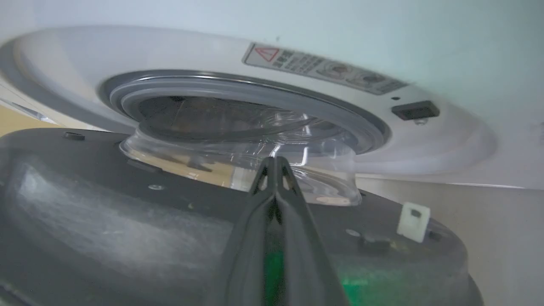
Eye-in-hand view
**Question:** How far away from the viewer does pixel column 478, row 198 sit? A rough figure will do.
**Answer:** 44 cm.

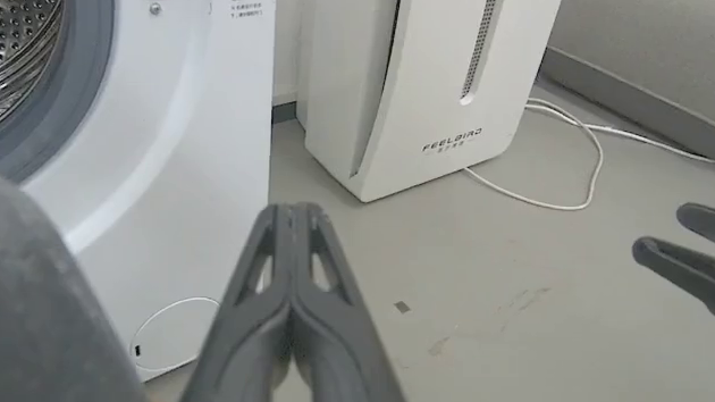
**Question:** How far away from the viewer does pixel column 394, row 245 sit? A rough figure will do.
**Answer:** 93 cm.

